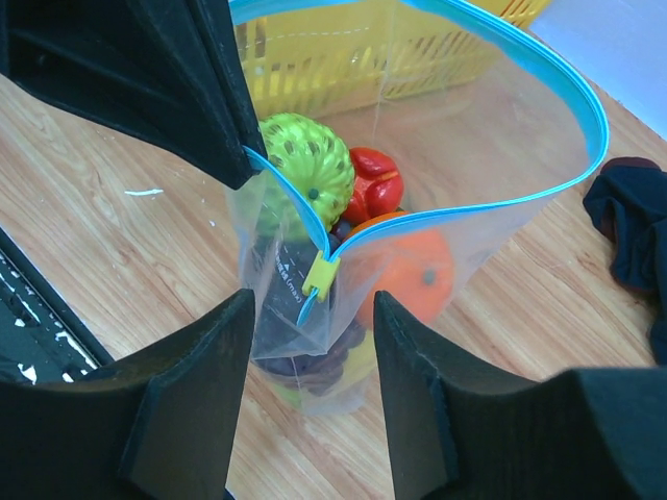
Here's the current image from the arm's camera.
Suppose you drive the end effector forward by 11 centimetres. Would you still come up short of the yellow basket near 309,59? Yep.
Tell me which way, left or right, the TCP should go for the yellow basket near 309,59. left
